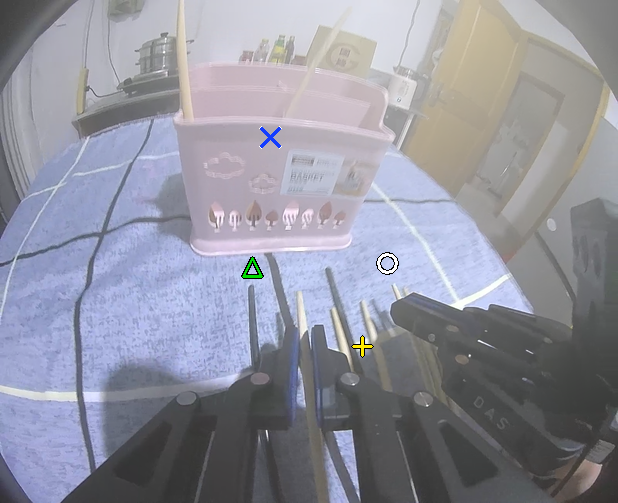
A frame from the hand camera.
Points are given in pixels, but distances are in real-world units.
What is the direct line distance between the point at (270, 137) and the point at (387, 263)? 151 mm
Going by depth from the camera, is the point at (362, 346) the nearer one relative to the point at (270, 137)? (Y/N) N
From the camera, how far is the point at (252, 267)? 181 mm
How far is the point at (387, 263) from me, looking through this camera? 212 mm
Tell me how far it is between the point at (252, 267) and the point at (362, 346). 101 mm
